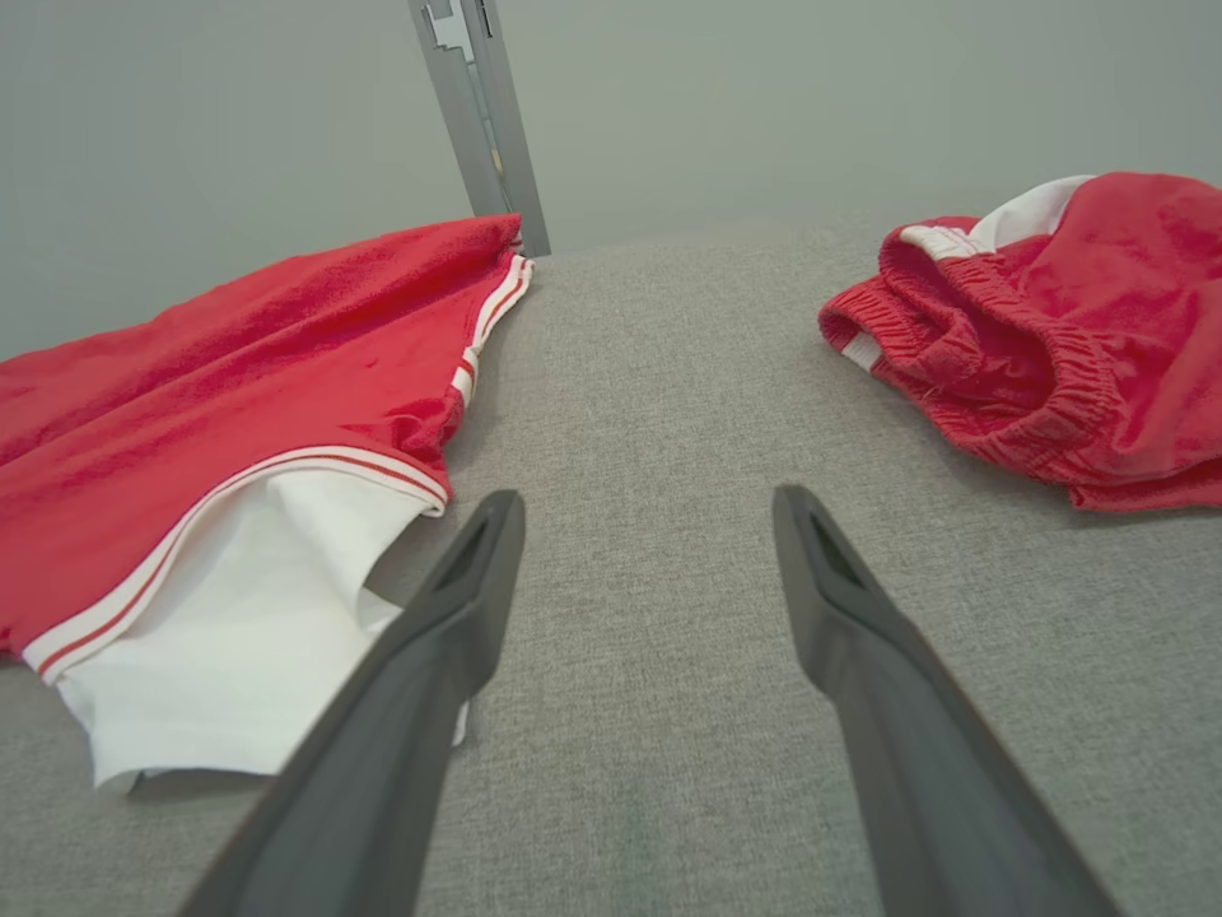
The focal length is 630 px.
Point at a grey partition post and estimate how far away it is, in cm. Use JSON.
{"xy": [480, 49], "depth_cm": 60.8}
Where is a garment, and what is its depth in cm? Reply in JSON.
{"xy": [1148, 335], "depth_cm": 21.2}
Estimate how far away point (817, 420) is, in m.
0.25
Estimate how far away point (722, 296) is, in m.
0.33
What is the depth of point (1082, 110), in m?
0.67
